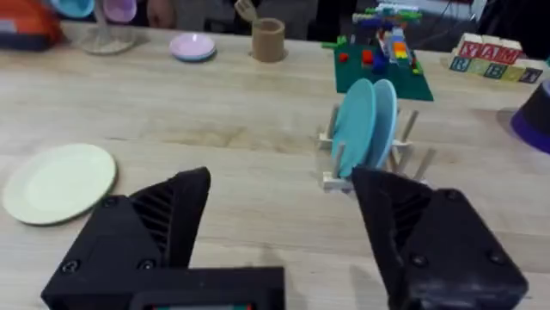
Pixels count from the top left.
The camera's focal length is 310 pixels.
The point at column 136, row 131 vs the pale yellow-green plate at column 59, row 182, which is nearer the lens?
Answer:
pale yellow-green plate at column 59, row 182
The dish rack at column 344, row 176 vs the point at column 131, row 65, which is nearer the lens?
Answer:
dish rack at column 344, row 176
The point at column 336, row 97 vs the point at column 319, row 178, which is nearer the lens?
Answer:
point at column 319, row 178
